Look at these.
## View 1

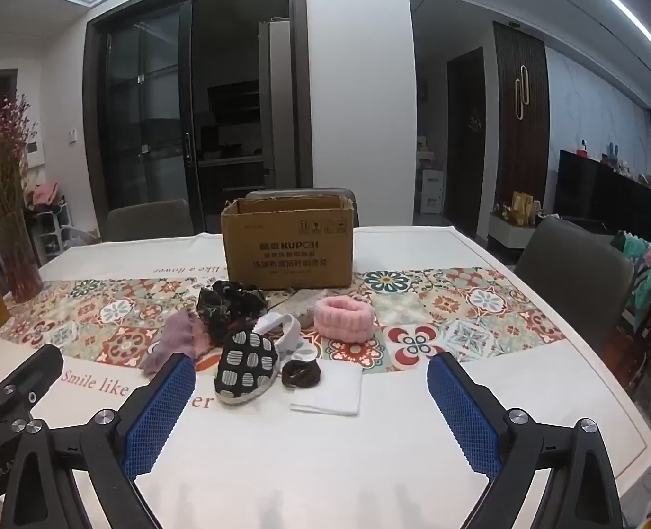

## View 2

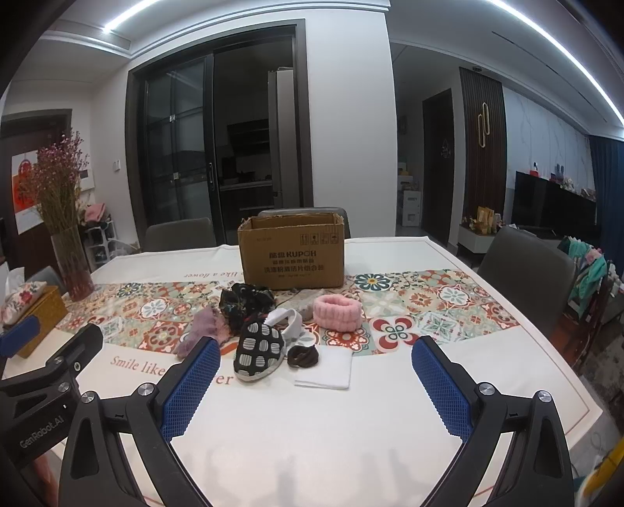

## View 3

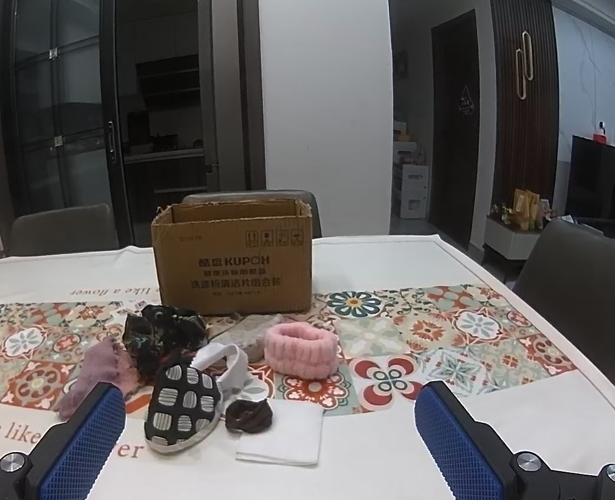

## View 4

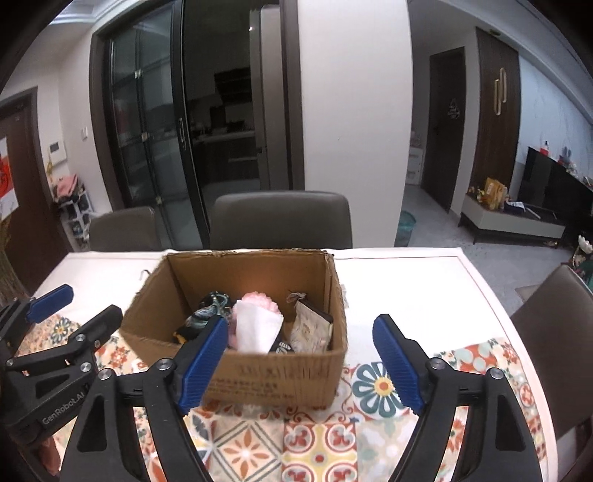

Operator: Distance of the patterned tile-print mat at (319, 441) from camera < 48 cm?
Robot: Yes.
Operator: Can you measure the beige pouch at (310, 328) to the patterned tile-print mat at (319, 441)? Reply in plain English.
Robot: Going straight from the beige pouch at (310, 328) to the patterned tile-print mat at (319, 441) covers 15.2 cm.
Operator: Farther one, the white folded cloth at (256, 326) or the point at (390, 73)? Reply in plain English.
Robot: Of the two, the white folded cloth at (256, 326) and the point at (390, 73), the farther is the point at (390, 73).
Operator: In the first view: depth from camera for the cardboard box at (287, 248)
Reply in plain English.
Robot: The depth of the cardboard box at (287, 248) is 50.9 cm.
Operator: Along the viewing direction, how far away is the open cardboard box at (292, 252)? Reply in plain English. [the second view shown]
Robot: The camera depth at the open cardboard box at (292, 252) is 52.0 cm.
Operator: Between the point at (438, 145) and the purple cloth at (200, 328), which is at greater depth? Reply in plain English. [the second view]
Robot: Between the point at (438, 145) and the purple cloth at (200, 328), the more distant from the lens is the point at (438, 145).
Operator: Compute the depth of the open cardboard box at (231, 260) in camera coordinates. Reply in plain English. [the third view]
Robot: The estimated depth of the open cardboard box at (231, 260) from the camera is 51.5 cm.
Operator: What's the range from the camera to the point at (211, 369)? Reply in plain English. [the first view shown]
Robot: The point at (211, 369) sits 35.4 cm from the camera.
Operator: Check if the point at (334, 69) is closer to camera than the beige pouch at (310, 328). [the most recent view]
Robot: No.
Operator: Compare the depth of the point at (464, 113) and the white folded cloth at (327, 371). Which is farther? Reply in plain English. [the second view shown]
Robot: From the camera's viewpoint, the farther of the point at (464, 113) and the white folded cloth at (327, 371) is the point at (464, 113).
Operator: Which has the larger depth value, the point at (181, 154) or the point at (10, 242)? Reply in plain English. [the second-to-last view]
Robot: Between the point at (181, 154) and the point at (10, 242), the greater distance from the camera belongs to the point at (181, 154).
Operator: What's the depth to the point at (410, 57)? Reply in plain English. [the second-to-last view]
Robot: The camera depth at the point at (410, 57) is 369.6 cm.
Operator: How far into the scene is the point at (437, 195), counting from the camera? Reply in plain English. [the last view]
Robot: The point at (437, 195) lies at roughly 259.0 cm from the camera.
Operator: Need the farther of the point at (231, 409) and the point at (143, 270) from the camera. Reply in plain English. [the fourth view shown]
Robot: Comparing the point at (231, 409) with the point at (143, 270), the object at greater depth is the point at (143, 270).
